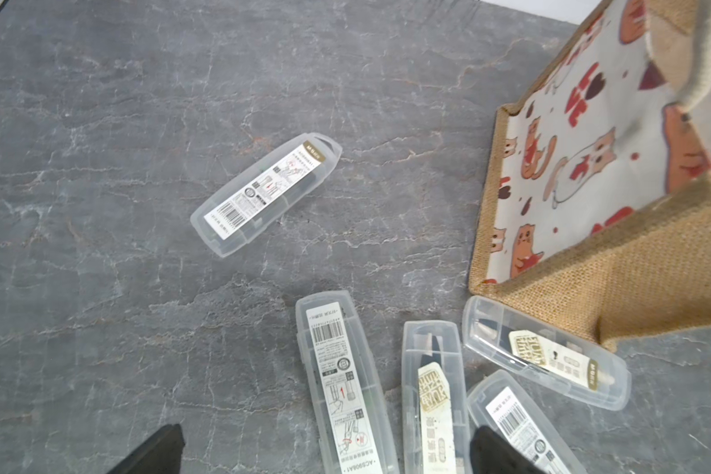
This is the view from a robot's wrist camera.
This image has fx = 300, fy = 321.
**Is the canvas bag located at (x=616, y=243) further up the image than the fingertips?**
Yes.

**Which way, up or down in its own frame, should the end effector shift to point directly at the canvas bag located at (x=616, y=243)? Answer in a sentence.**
For pointing at the canvas bag located at (x=616, y=243), the required vertical shift in the gripper frame is up.

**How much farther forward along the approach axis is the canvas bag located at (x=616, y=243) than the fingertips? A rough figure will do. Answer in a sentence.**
To be level with the canvas bag located at (x=616, y=243), the gripper must still advance 0.08 meters.

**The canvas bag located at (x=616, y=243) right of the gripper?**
yes

